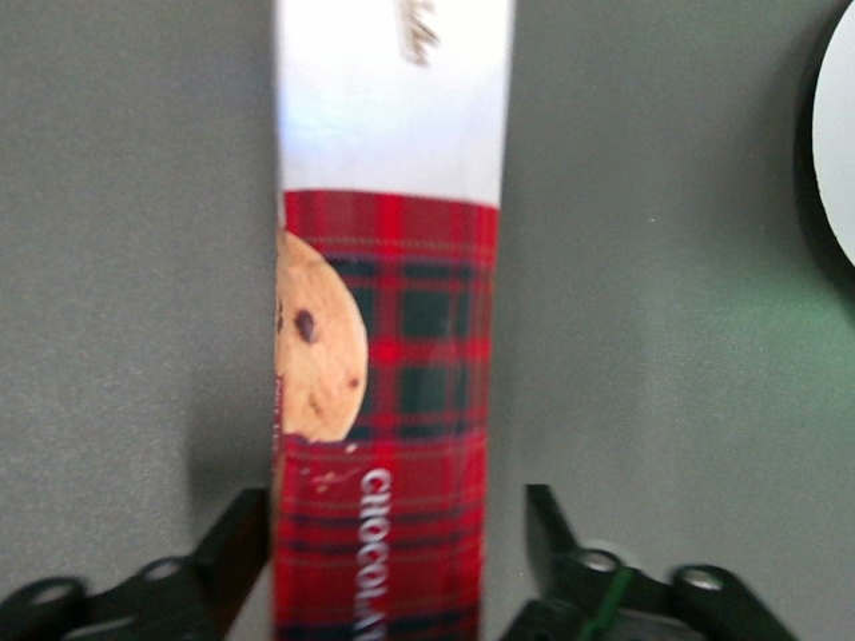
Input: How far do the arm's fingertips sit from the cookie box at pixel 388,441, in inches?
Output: I'd put it at 2.3 in.
